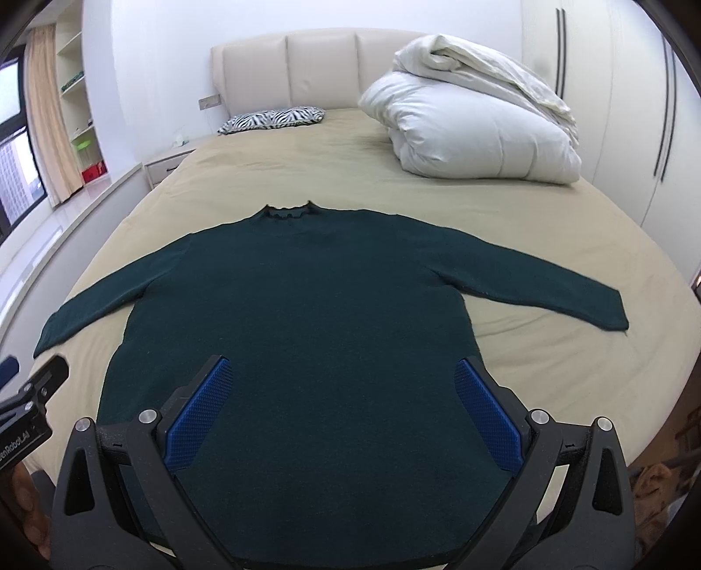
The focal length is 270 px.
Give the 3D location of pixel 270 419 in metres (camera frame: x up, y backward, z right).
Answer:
(-0.143, -0.254, -0.077)

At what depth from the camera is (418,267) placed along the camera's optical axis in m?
0.410

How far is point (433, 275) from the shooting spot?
39.6 cm

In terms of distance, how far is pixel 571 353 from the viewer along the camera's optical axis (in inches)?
11.01

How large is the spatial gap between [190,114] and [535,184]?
2.129 m

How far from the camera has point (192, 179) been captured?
2.534 feet

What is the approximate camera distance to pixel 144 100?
124.3cm

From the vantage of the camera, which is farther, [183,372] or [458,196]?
[458,196]

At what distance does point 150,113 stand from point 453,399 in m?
2.373

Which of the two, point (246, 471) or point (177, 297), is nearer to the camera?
point (246, 471)

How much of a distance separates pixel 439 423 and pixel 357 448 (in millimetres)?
88

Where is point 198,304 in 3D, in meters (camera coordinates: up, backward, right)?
(-0.032, -0.364, -0.217)

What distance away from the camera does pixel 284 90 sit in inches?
53.60

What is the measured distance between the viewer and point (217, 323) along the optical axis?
13.46 inches

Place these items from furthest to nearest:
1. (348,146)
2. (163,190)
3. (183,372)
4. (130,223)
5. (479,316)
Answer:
(348,146) → (163,190) → (130,223) → (479,316) → (183,372)

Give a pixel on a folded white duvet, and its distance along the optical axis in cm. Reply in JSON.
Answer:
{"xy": [472, 127], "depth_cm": 50.6}

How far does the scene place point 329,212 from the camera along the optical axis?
20.69 inches

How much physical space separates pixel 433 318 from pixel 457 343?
0.047m
